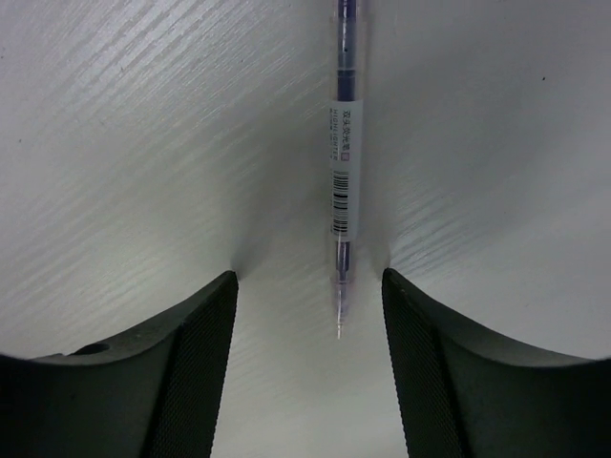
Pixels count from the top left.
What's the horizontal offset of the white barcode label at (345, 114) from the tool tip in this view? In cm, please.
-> Right by 1.2 centimetres.
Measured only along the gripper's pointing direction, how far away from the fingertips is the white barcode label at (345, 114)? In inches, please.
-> 0.6 inches.
